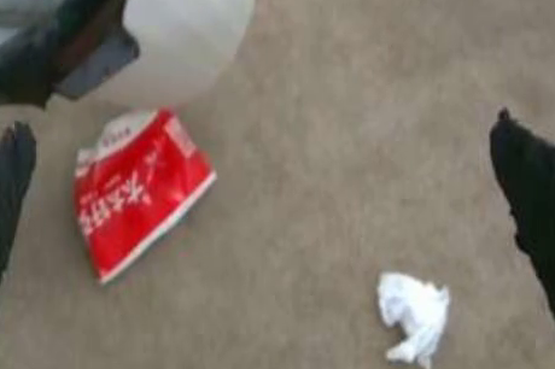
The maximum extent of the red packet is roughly 14.6 cm.
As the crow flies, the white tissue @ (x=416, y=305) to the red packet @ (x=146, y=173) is 30.9 cm.
